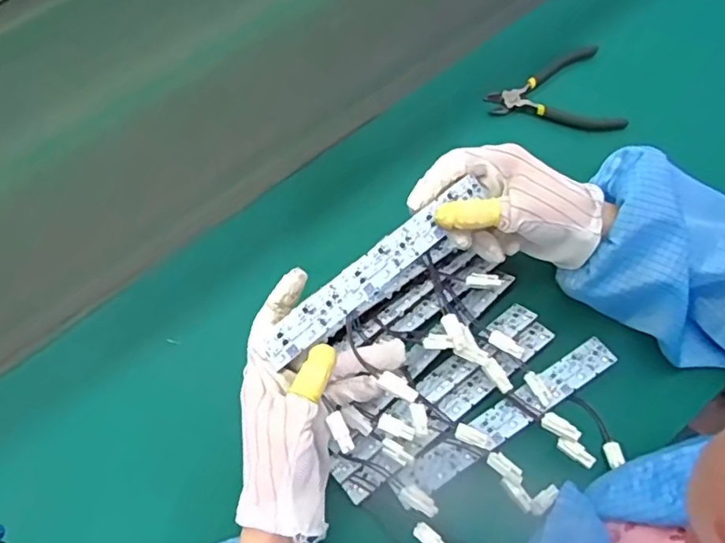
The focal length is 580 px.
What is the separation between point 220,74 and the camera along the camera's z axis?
1.905ft

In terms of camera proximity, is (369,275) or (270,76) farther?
(270,76)

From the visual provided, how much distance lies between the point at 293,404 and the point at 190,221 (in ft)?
0.820

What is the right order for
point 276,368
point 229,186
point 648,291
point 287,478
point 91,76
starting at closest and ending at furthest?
point 287,478, point 276,368, point 648,291, point 229,186, point 91,76

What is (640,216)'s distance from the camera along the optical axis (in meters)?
0.384

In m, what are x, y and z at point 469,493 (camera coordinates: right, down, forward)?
(0.075, 0.157, 0.410)

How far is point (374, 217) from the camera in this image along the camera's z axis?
19.56 inches

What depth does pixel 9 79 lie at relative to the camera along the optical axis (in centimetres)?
60.4

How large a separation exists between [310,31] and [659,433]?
494 mm

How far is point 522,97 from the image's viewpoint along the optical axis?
0.549 meters

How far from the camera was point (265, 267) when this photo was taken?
494 mm

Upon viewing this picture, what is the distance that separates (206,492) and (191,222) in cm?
23.2

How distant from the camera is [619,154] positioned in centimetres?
42.1

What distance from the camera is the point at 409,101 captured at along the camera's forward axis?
1.707 feet

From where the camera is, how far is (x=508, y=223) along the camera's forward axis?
1.288 feet

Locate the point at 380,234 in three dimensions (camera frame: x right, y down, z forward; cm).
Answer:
(1.5, -3.1, 49.6)

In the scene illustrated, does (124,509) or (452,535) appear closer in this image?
(452,535)

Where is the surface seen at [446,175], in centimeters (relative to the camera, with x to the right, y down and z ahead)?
(5.9, -6.8, 41.0)

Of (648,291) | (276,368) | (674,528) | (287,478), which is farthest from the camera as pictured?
(648,291)

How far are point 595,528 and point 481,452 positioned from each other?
13.5 centimetres

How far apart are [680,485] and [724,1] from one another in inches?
22.42

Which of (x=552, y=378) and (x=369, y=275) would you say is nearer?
(x=369, y=275)

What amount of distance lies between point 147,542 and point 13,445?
125mm
